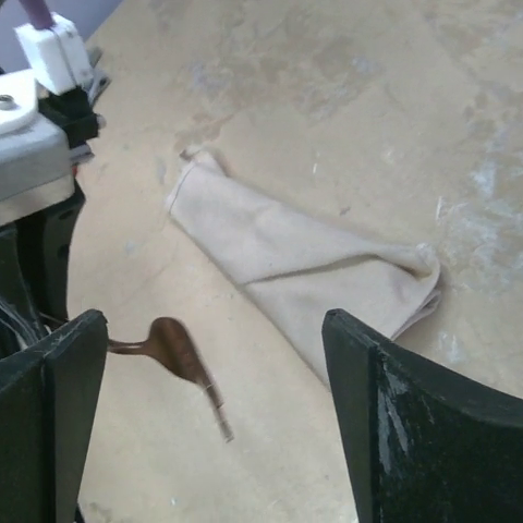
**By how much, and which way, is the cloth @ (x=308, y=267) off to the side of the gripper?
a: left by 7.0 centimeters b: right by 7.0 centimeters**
b

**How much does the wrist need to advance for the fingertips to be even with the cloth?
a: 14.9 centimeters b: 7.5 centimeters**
a

